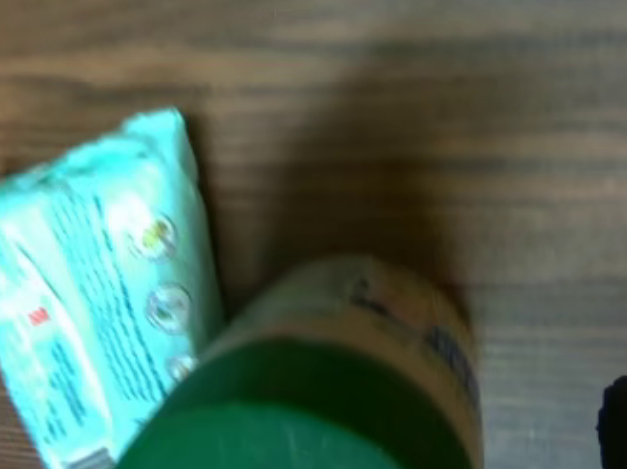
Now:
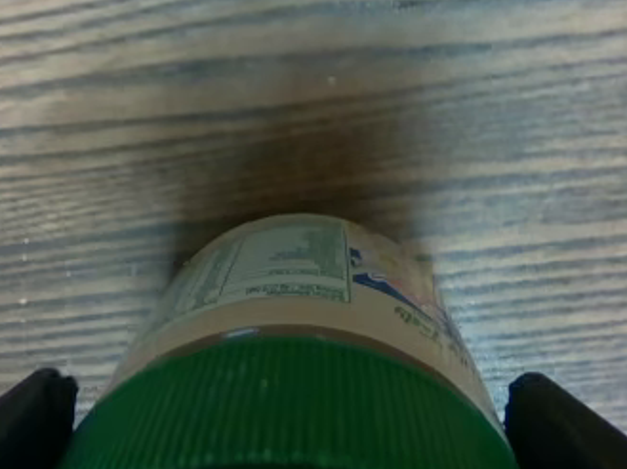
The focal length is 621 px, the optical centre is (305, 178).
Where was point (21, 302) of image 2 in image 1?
hidden
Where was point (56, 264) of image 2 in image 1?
hidden
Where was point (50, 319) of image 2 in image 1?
hidden
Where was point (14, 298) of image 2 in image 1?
hidden
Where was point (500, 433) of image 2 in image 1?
on the gripper
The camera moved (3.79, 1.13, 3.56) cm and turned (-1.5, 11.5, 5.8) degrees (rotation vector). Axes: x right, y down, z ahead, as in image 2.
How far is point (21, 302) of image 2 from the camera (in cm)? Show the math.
In image 1: hidden, so can't triangulate
Depth ~ 14.4 cm
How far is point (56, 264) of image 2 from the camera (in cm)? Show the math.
In image 1: hidden, so can't triangulate
Depth ~ 14.2 cm
